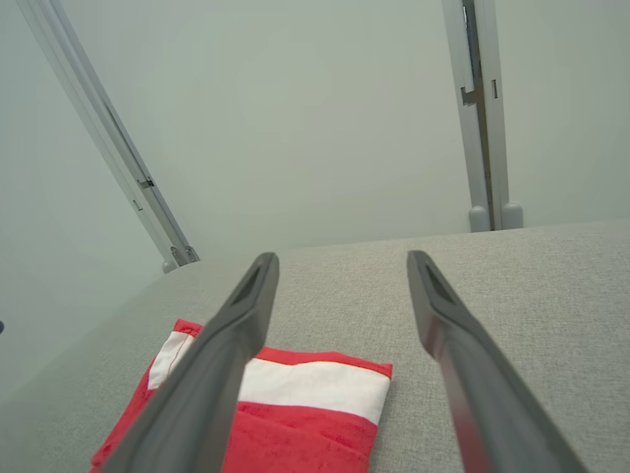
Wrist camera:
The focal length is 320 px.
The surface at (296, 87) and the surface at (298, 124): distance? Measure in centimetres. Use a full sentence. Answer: As the crow flies, the surface at (296, 87) to the surface at (298, 124) is 8.7 cm.
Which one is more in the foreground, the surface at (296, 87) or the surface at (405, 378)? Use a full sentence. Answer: Of the surface at (296, 87) and the surface at (405, 378), the lower depth value goes to the surface at (405, 378).
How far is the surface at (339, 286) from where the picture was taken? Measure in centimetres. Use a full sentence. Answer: As far as I can tell, the surface at (339, 286) is 38.3 cm from the camera.
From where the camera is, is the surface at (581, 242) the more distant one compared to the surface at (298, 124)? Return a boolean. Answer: false
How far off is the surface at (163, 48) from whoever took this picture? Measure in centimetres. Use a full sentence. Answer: As far as I can tell, the surface at (163, 48) is 84.9 cm from the camera.
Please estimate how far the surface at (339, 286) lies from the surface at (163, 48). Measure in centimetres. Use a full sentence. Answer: The distance from the surface at (339, 286) to the surface at (163, 48) is 84.3 cm.
